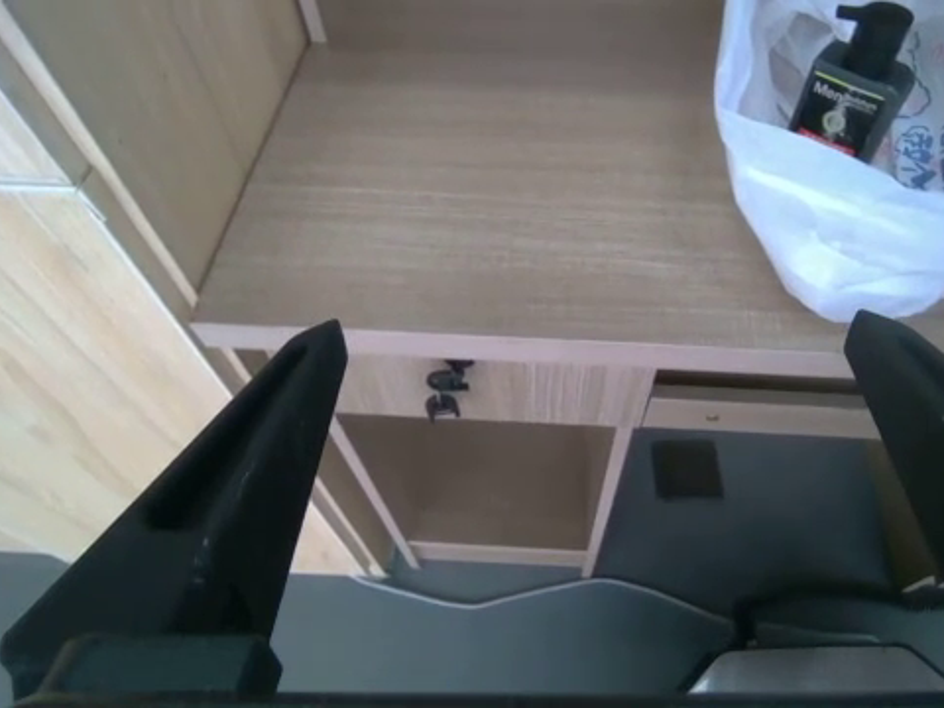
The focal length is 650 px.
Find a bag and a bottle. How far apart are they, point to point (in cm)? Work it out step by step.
Bag: at (872, 229), depth ≈ 38.5 cm
Bottle: at (858, 85), depth ≈ 41.4 cm
Offset across the image ≈ 9.9 cm
Depth offset = 41.4 - 38.5 = 2.9 cm
Total distance = √(offset across the image² + depth offset²) = √(9.9² + 2.9²) = 10.3 cm
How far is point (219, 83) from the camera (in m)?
0.444
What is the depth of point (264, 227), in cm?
46.1
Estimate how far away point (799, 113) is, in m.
0.451
